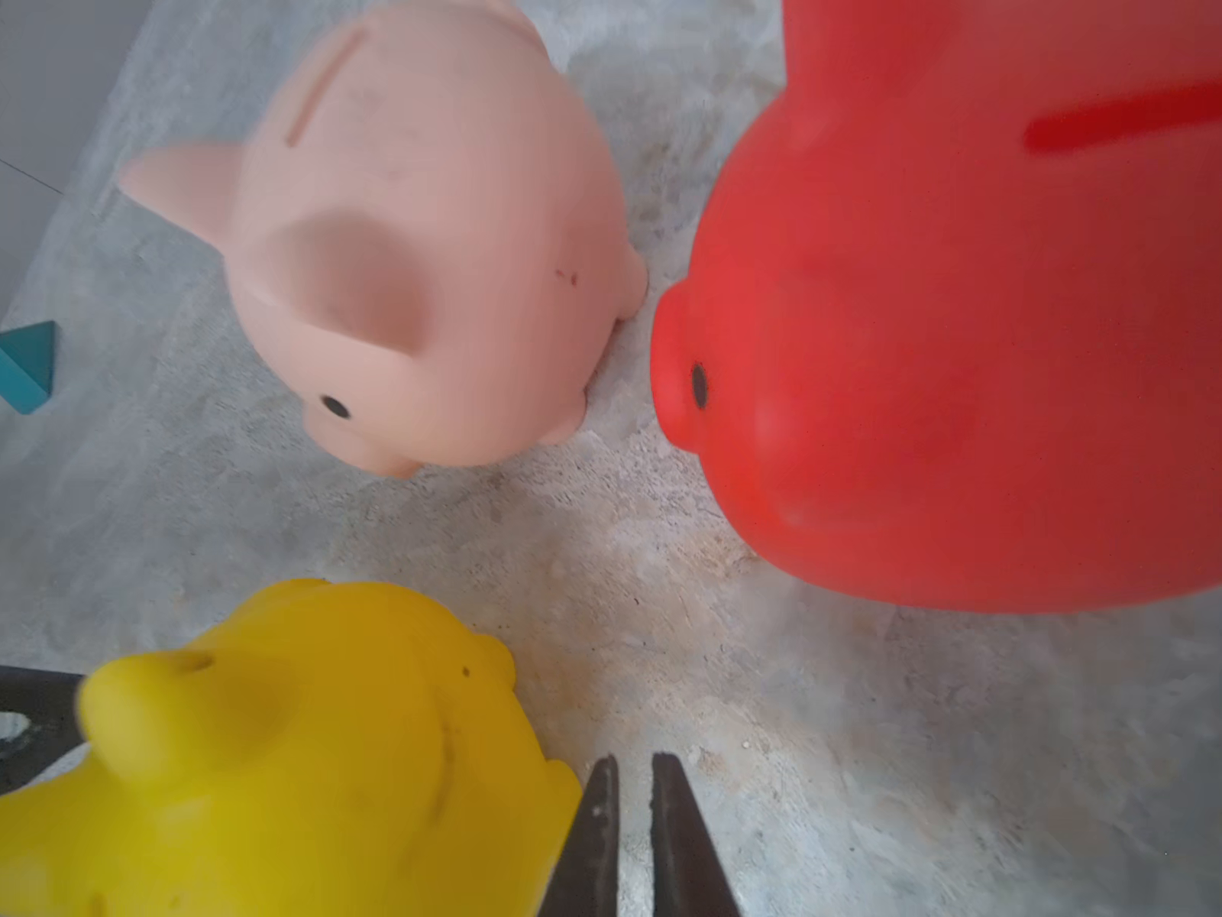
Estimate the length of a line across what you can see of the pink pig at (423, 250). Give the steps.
Actual size ≈ 10.4 cm
Edges: (262, 356), (602, 134)
Apparent size = √((602 − 262)² + (356 − 134)²) = 406 px
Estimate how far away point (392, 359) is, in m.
0.12
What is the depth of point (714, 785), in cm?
15.9
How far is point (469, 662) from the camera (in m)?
0.15
